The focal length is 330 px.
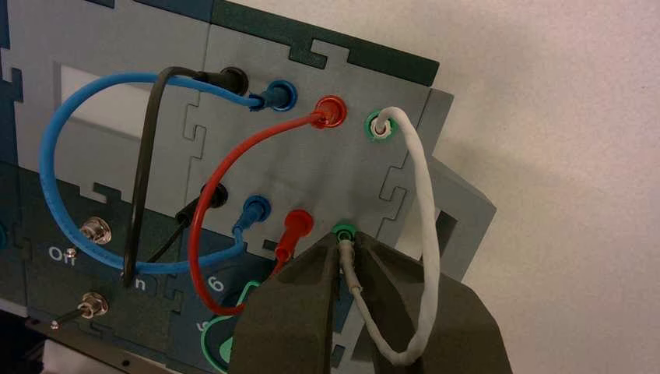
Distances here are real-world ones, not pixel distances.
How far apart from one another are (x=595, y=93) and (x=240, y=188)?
0.21 metres

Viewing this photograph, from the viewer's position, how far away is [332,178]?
0.16 metres

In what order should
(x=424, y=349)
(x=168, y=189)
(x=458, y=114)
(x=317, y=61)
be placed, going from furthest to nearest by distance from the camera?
(x=458, y=114) → (x=168, y=189) → (x=317, y=61) → (x=424, y=349)

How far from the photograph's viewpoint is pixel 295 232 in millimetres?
153

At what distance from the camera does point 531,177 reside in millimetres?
211

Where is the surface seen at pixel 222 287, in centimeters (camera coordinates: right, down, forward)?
(-5.8, 5.5, 18.6)

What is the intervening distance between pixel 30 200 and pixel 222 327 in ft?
0.44

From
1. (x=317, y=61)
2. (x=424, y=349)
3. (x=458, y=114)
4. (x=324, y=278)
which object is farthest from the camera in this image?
(x=458, y=114)

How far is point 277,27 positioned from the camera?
0.455 feet

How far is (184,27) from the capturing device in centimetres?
14.4

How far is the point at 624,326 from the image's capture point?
0.23m

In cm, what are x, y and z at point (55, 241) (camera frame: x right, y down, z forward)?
(-16.0, 3.1, 19.5)

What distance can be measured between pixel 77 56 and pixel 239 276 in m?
0.14

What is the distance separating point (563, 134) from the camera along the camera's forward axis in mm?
200

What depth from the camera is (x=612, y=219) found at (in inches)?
8.32

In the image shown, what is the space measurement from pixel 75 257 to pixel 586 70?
317mm

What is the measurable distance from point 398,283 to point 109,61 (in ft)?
0.53

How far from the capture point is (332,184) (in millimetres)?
157

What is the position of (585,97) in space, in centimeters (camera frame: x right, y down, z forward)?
(15.2, -5.4, 19.1)

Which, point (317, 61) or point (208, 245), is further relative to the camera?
point (208, 245)

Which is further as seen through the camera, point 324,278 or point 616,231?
point 616,231

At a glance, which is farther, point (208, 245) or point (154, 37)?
point (208, 245)

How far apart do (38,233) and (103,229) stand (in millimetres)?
48
